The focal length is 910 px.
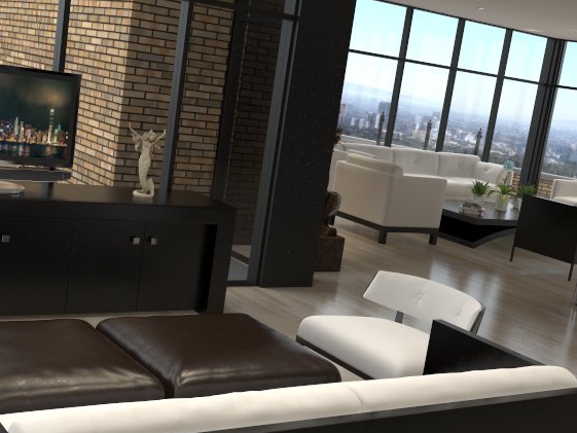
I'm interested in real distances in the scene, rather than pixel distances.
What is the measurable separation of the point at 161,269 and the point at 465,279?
3668 mm

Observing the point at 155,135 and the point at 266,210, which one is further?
the point at 266,210

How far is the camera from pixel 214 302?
19.5ft

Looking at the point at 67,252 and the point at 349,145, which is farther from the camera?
the point at 349,145

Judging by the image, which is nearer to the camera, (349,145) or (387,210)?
(387,210)

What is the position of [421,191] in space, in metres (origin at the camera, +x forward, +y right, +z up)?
(9.86, 1.44, 0.26)

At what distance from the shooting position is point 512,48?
13.7 m

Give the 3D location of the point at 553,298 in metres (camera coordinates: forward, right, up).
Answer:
(8.18, 2.40, -0.75)

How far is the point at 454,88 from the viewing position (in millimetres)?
13192

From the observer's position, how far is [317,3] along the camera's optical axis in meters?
6.72

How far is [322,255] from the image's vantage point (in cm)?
784

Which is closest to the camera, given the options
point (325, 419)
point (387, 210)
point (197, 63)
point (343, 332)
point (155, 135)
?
point (325, 419)

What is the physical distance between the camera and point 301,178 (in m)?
6.97

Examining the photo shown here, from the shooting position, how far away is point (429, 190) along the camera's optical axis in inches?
391

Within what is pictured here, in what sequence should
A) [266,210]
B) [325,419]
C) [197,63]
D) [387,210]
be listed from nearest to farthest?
[325,419] < [197,63] < [266,210] < [387,210]

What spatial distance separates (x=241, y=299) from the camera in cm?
652

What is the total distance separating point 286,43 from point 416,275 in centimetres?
268

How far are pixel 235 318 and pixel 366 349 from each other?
64 centimetres

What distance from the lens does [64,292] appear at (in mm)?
5427

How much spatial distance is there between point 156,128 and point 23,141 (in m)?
1.19

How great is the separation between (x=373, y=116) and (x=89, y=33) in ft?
23.0

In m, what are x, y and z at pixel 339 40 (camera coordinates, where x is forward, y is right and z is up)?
(6.90, 0.39, 1.32)

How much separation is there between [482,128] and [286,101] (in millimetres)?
7536
